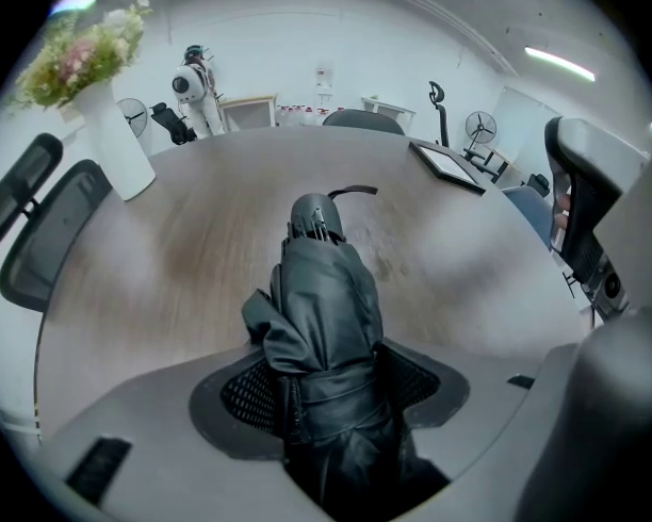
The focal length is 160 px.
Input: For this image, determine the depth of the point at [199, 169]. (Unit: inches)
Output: 9 inches
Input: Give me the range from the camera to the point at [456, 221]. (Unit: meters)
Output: 0.21 meters
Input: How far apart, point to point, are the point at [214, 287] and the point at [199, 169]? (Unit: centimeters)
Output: 26 centimeters
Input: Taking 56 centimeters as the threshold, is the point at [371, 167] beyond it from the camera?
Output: no
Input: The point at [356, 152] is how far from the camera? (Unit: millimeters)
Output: 300 millimeters
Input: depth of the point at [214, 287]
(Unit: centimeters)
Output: 12 centimeters
